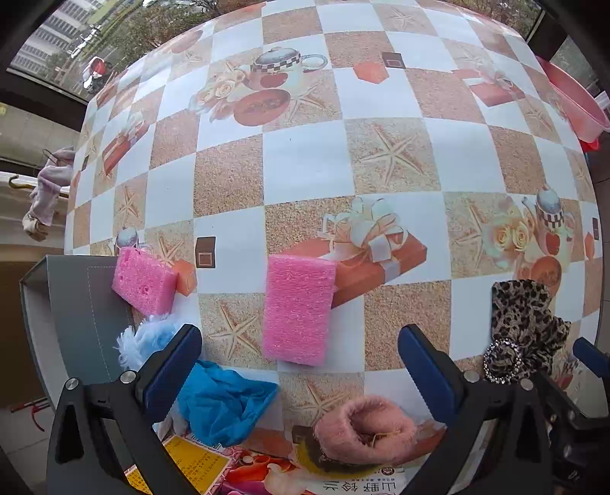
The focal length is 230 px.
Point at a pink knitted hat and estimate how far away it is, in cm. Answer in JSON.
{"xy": [364, 428], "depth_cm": 12.3}
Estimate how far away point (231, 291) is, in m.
0.174
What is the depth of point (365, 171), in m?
0.153
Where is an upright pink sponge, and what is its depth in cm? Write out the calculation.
Position in the image: (299, 308)
Opposite edges: (264, 306), (329, 313)
Size in pixels = sqrt((329 - 264)^2 + (313 - 306)^2) = 65 px
Actual size: about 4.1 cm
Depth = focal length * actual size / size in pixels = 230 * 4.1 / 65 = 14.5 cm
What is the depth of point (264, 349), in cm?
14.7
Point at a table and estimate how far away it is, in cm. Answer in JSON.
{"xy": [305, 160], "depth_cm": 16.2}
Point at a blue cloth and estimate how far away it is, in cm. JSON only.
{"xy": [223, 404], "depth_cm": 13.1}
